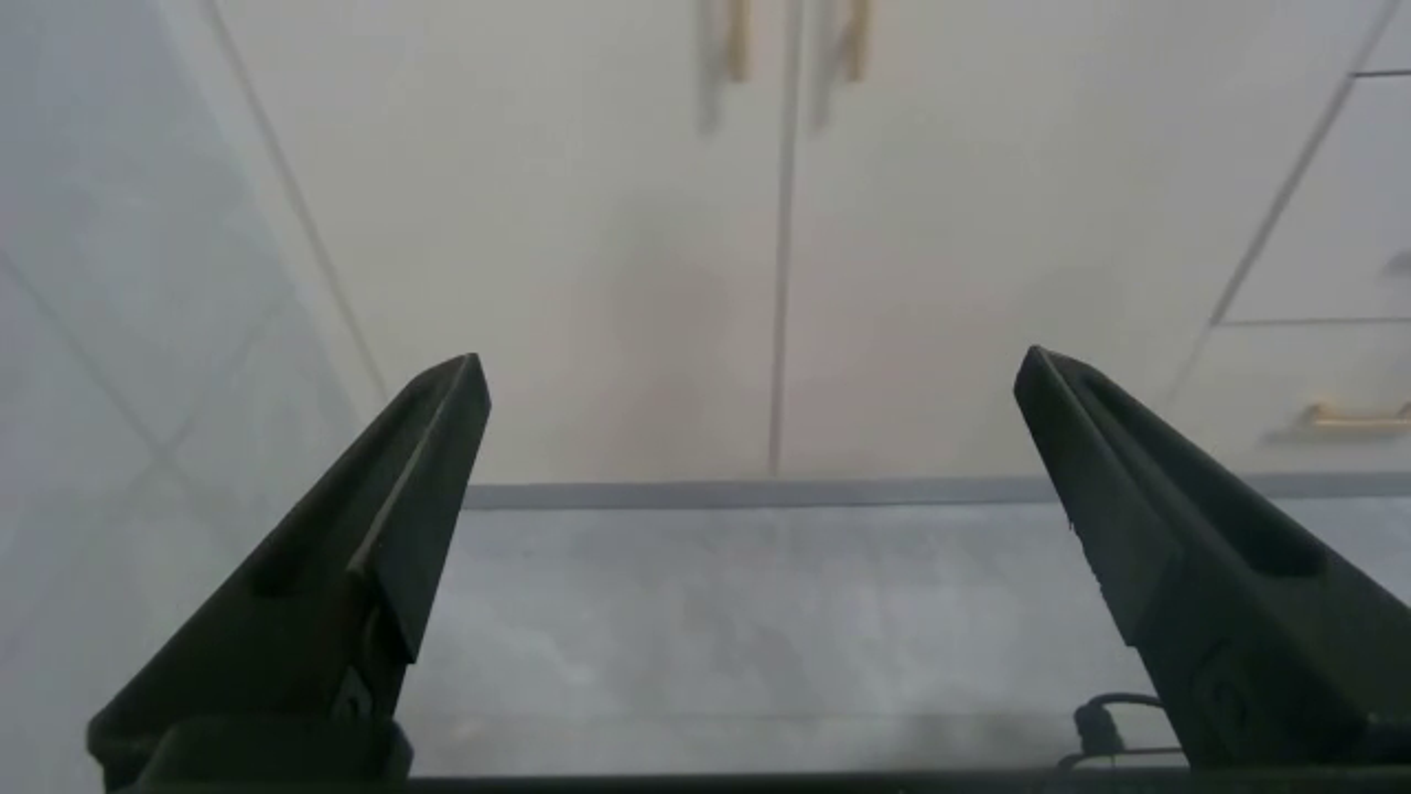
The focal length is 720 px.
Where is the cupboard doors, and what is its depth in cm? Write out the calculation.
Position in the image: (552, 243)
Opposite edges: (322, 240), (772, 240)
Span in the image = 772 - 322 = 450 px
Real span ~ 38.7 cm
Distance = focal length * real span / span in the image = 720 * 38.7 / 450 = 61.9 cm
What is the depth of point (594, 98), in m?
0.528
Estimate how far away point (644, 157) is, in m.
0.560
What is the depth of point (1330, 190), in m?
0.578
